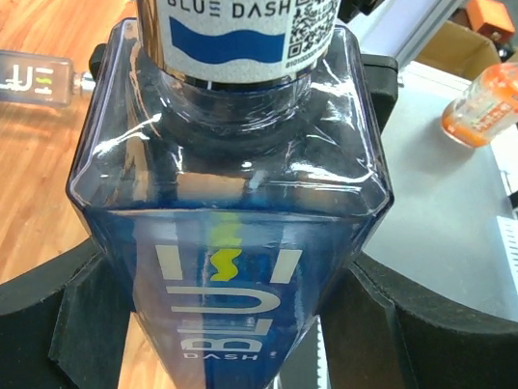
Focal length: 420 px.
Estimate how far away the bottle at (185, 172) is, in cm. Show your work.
True span: about 5.8 cm
Edge pixels: (70, 172), (387, 172)
Apparent span = 387 - 70 = 317 px
Depth = focal length * true span / apparent span = 420 * 5.8 / 317 = 7.7 cm
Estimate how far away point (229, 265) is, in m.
0.084
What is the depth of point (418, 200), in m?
0.701
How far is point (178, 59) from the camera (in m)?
0.067
